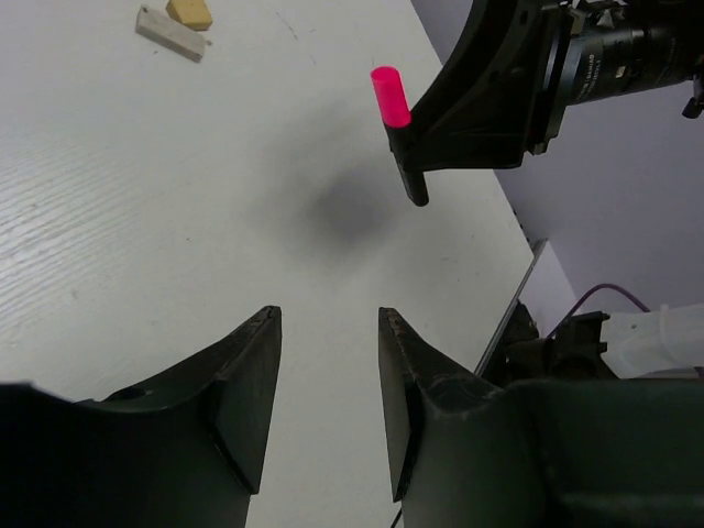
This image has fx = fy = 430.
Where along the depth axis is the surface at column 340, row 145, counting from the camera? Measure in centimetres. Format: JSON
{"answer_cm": 48.1}
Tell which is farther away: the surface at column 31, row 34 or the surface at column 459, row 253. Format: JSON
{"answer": "surface at column 459, row 253"}
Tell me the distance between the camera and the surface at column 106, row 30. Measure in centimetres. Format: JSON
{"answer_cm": 32.9}
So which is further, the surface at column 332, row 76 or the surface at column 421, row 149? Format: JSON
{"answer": "surface at column 332, row 76"}
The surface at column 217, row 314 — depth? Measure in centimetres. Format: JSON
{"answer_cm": 34.9}
